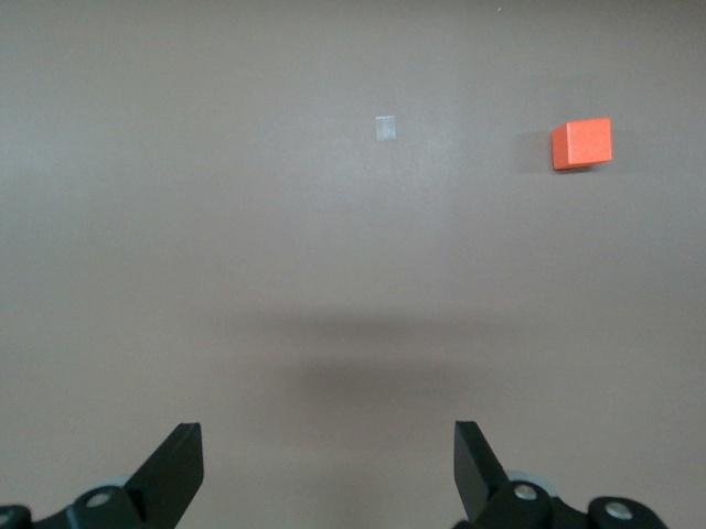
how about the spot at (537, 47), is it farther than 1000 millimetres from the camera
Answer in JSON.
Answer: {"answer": false}
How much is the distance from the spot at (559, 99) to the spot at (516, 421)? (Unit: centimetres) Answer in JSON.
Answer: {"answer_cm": 42.5}
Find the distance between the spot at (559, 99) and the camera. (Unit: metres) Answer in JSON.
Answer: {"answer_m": 0.532}
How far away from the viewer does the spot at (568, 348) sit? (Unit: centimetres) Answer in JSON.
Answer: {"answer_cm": 56.4}
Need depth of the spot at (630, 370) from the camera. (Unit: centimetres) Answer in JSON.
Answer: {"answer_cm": 56.0}
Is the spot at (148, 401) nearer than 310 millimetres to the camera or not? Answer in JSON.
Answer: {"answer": false}
